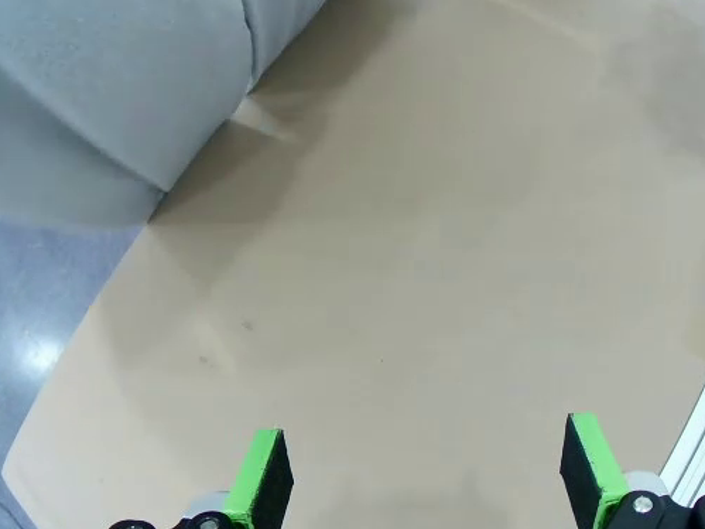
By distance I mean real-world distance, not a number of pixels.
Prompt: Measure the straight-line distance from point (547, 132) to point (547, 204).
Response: Estimated: 3.3in.

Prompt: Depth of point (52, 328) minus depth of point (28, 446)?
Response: Roughly 43.1in farther from the camera.

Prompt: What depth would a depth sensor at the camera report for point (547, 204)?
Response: Approximately 18.4in.

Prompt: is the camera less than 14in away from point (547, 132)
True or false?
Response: false

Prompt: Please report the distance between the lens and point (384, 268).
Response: That's 19.1in.

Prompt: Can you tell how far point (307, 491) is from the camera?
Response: 17.1in from the camera.

